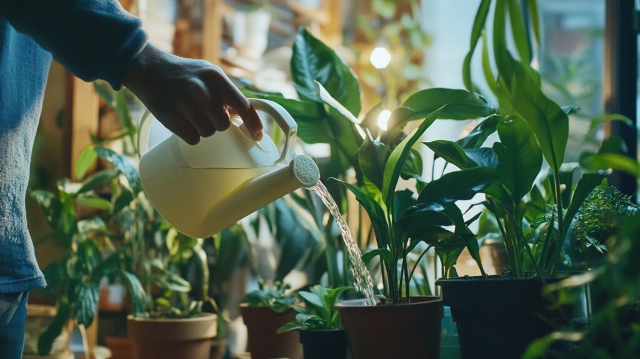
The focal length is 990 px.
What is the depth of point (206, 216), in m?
1.42
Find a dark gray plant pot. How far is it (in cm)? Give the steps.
Position in the image: (500, 314)
Edges: (445, 304), (575, 316)
Size in pixels = sqrt((575 - 445)^2 + (316 - 304)^2) = 131 px
Physical size: about 18.0 cm
Distance = focal length * physical size / size in pixels = 990 * 18.0 / 131 = 136.0 cm
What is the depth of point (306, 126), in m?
1.69
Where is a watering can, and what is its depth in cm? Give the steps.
Position in the image: (222, 172)
Edges: (144, 189), (309, 157)
Size in pixels = sqrt((309 - 144)^2 + (189 - 157)^2) = 168 px
Physical size: about 24.3 cm
Distance = focal length * physical size / size in pixels = 990 * 24.3 / 168 = 143.2 cm
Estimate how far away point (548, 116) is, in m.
1.39
